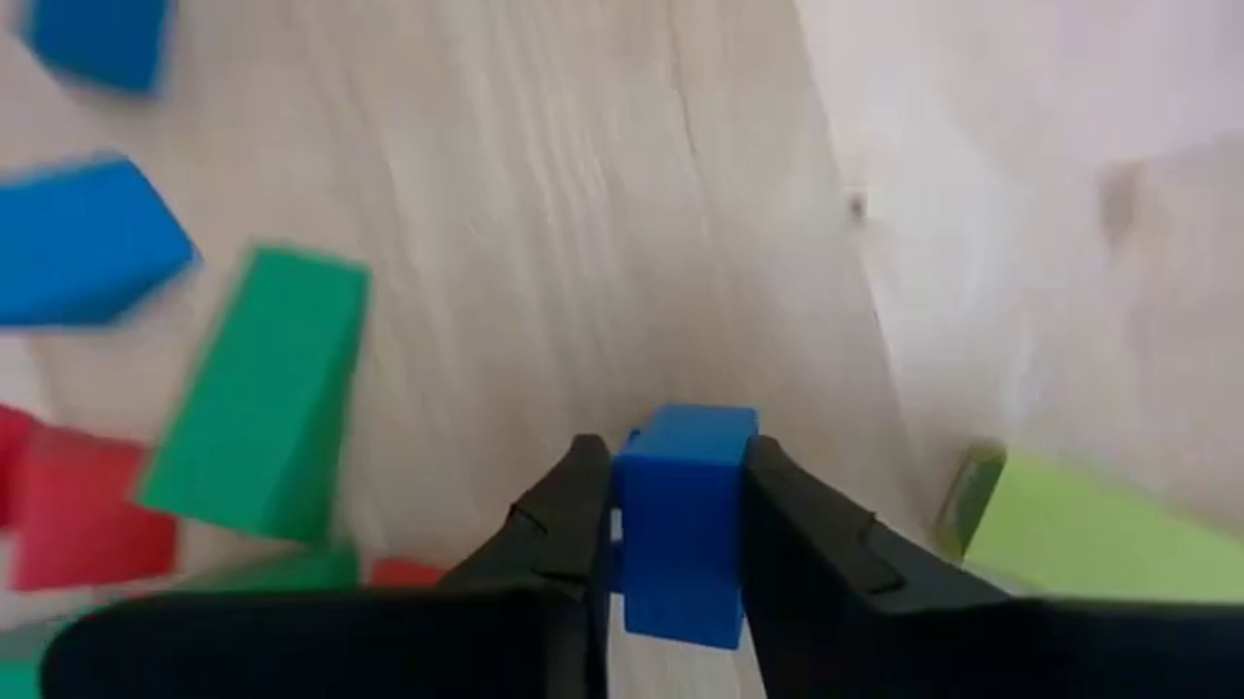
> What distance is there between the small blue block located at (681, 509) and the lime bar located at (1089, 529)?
7.8 cm
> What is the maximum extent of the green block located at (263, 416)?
6.0 cm
